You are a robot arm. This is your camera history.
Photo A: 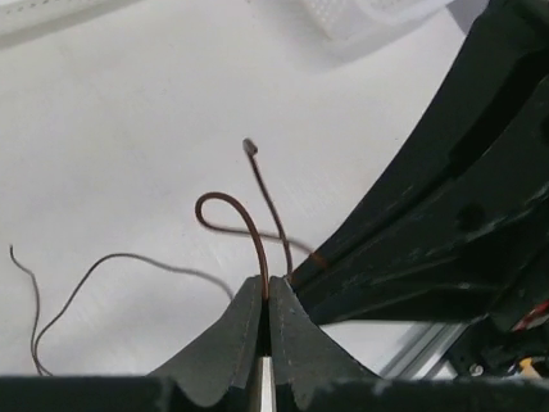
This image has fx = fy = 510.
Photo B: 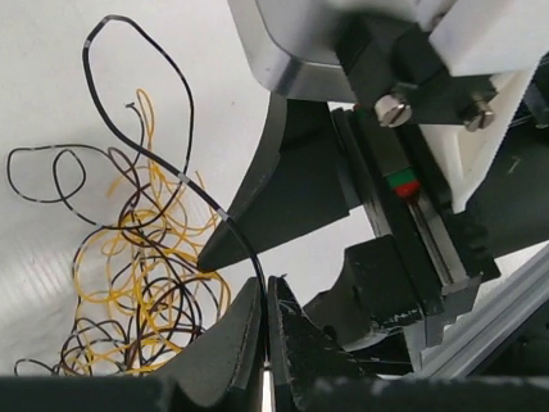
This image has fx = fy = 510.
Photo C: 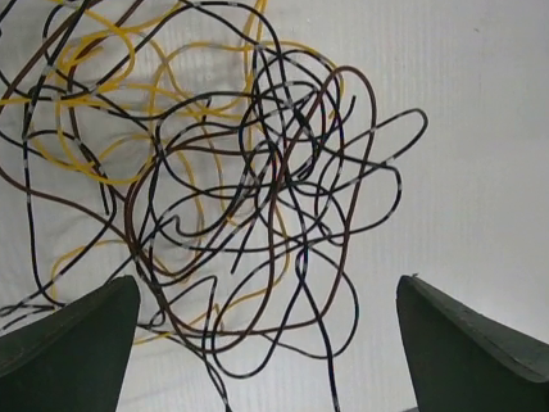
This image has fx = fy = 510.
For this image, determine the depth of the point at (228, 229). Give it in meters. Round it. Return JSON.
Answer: {"answer_m": 0.24}
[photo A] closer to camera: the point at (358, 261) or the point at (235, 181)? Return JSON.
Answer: {"answer": "point at (358, 261)"}
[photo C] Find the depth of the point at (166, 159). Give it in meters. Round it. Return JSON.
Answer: {"answer_m": 0.22}
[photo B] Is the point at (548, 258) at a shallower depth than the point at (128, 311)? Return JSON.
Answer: {"answer": false}
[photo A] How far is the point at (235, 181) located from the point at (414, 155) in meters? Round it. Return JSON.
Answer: {"answer_m": 0.37}
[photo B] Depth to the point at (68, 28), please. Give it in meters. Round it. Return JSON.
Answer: {"answer_m": 0.34}
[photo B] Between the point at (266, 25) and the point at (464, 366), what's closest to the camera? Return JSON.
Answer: {"answer": "point at (266, 25)"}
